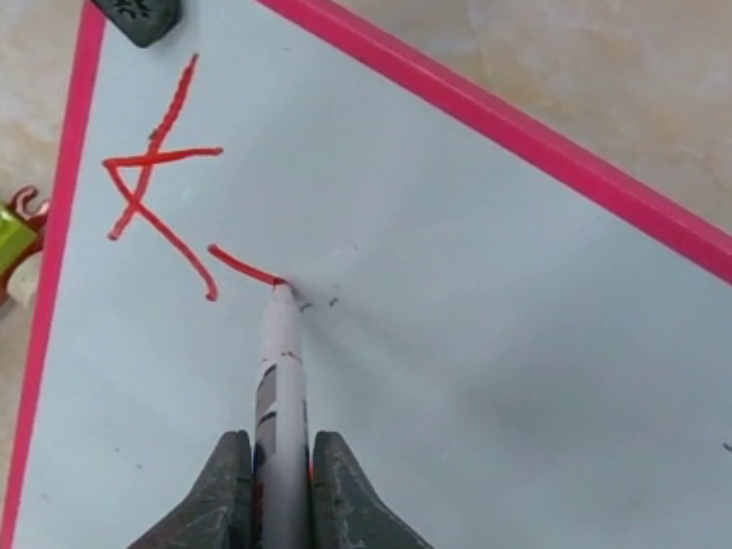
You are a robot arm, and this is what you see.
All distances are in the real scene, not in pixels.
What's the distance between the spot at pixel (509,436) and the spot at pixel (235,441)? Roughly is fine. Around 79 mm.
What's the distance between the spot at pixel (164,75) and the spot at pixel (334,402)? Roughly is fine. Around 87 mm.
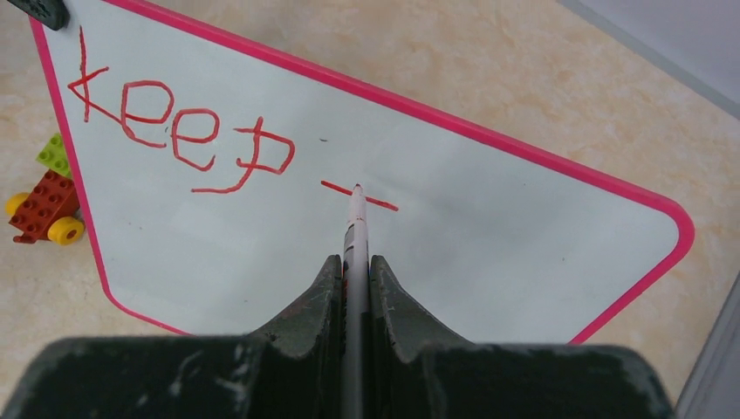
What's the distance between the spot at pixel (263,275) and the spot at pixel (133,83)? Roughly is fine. Around 143 mm.
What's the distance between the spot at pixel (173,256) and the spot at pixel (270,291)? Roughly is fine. Around 78 mm.
